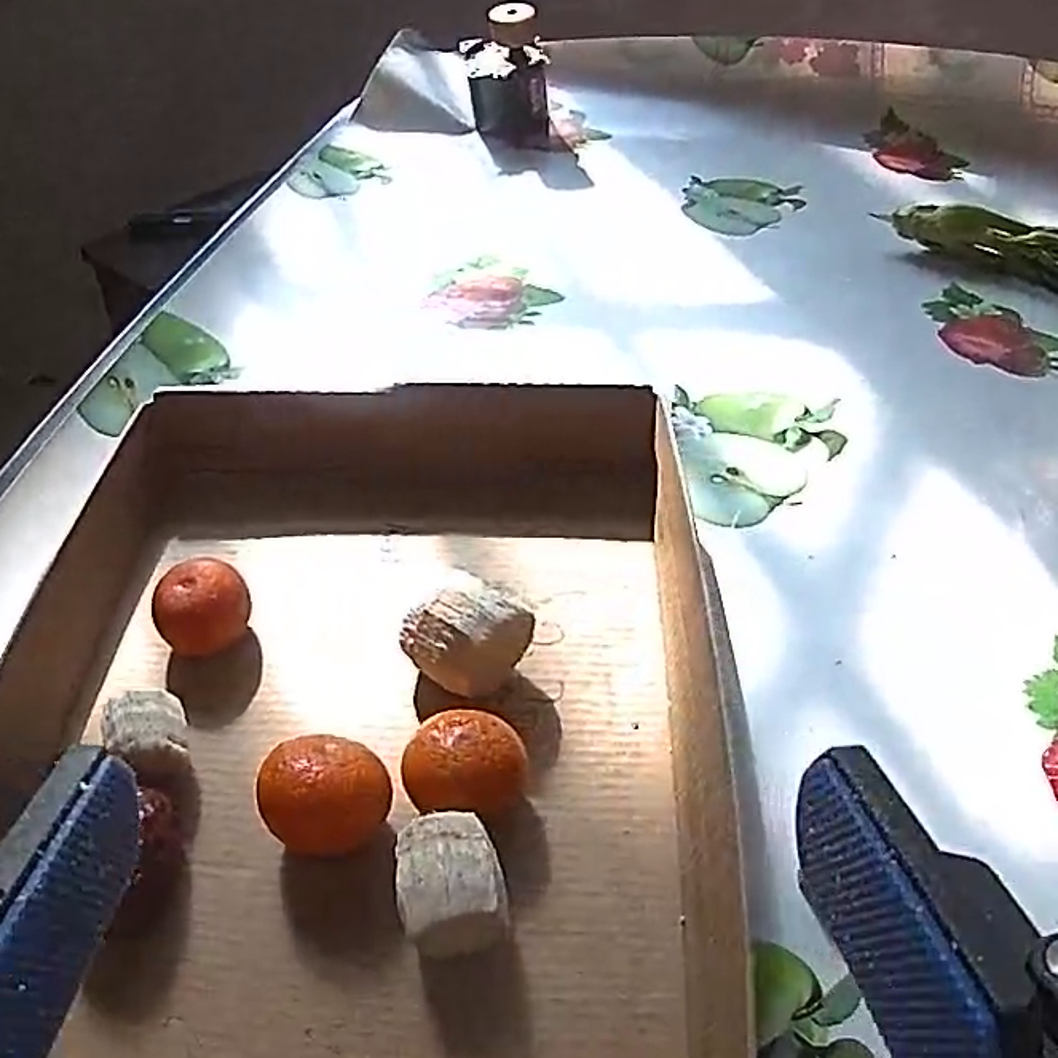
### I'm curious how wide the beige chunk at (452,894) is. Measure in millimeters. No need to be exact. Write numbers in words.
twenty-six millimetres

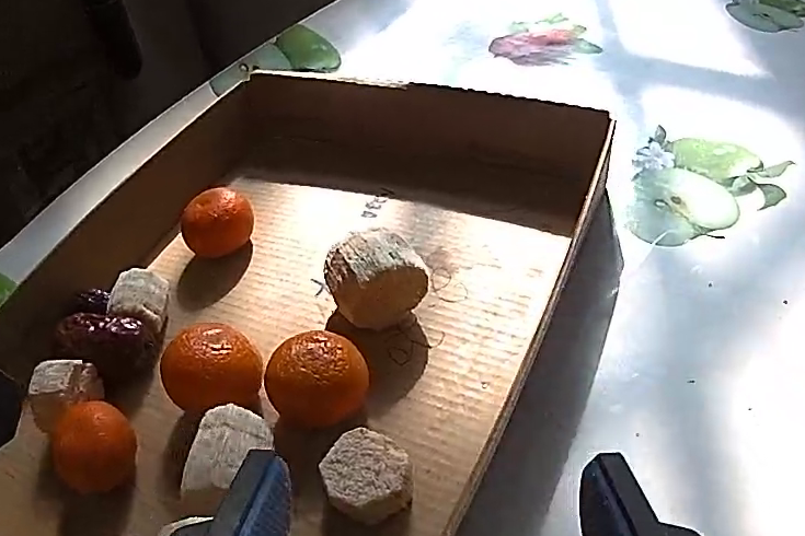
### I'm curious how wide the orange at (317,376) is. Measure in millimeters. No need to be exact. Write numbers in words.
thirty-three millimetres

